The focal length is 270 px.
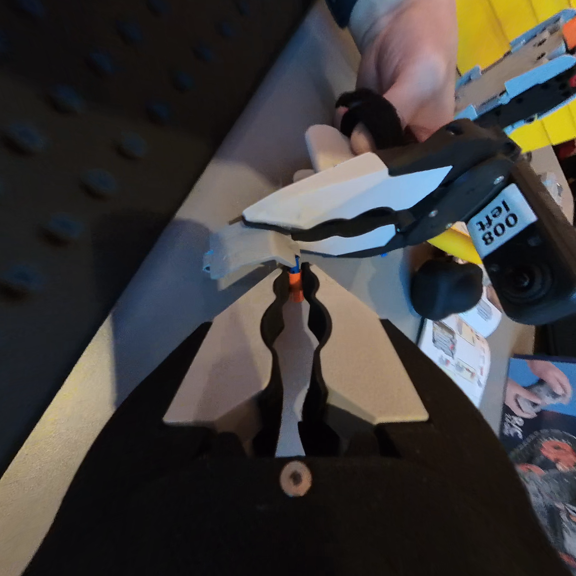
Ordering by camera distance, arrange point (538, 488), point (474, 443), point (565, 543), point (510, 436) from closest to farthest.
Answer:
point (474, 443) < point (565, 543) < point (538, 488) < point (510, 436)

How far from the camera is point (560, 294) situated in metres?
0.128

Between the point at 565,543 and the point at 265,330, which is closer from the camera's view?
the point at 265,330

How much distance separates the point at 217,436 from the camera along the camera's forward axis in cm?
6.1

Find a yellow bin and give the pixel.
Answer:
(533, 18)

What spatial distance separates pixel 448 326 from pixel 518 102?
199mm

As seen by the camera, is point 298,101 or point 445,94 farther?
point 298,101

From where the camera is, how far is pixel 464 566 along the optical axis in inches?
1.51

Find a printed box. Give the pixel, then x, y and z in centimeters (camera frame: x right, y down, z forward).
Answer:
(567,422), at (29.6, 14.2, 26.7)

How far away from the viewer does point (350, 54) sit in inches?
8.76

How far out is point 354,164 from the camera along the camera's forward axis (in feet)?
0.381

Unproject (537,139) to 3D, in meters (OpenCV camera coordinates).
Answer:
(0.340, -0.203, 0.352)

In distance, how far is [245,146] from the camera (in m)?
0.164

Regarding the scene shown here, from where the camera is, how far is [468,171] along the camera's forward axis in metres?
0.135

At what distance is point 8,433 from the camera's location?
3.53 inches

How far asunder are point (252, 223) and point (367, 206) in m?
0.055

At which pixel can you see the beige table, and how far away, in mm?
[136,335], 125 mm

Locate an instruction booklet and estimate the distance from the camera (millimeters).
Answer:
(457, 356), 257 millimeters

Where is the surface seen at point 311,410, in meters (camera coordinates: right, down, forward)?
(0.015, 0.079, 0.171)

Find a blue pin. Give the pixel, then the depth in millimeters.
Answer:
(297, 267), 130 millimeters

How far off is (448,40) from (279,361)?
0.667ft

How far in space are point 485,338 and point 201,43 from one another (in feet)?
1.218
